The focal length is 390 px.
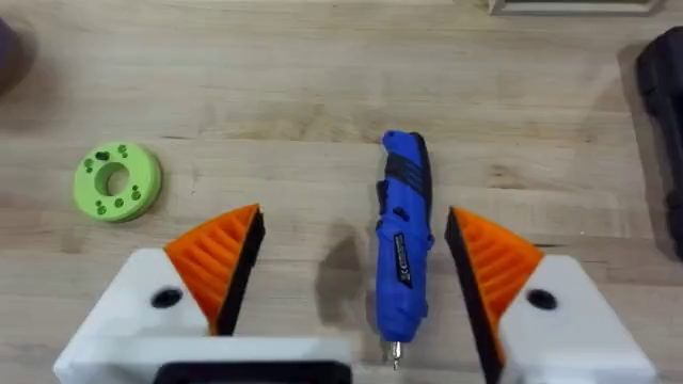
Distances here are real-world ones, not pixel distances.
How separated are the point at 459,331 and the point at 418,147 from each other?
18.5 centimetres

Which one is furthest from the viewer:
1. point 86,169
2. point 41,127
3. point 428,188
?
point 41,127

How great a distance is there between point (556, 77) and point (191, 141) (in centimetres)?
42.0

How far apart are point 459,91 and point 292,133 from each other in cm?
19.5

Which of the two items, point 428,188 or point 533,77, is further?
point 533,77

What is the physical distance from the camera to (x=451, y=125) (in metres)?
0.433

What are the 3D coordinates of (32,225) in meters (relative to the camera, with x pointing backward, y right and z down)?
(-0.432, -0.348, 0.043)

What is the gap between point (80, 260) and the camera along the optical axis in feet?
1.374

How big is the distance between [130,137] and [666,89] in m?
0.573

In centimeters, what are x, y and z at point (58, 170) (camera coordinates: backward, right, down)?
(-44.6, -33.0, -1.9)

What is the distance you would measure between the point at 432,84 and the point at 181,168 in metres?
0.299

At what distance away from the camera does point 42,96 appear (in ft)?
1.548

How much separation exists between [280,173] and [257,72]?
13.0cm

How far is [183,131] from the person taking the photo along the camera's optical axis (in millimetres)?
450

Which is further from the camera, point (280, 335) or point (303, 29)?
point (303, 29)

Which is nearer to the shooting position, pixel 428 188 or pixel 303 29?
pixel 428 188

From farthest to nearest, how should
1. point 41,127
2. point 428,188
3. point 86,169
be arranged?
1. point 41,127
2. point 86,169
3. point 428,188

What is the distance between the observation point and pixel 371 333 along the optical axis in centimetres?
38.5

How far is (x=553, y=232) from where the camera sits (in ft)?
1.308

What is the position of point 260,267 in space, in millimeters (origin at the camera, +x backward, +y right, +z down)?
(-406, -89, 84)

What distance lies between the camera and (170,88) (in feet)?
1.526

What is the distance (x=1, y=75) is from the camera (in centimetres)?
47.5

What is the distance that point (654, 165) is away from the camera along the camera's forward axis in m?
0.409
